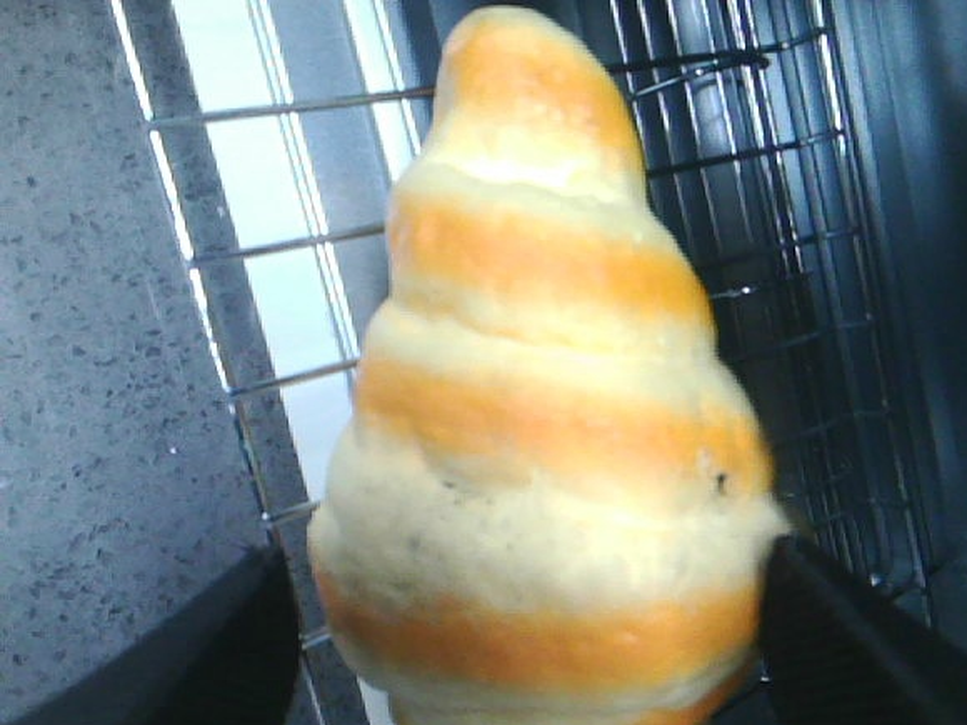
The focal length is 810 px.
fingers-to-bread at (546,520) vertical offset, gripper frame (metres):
up: 0.02
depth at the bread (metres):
0.10
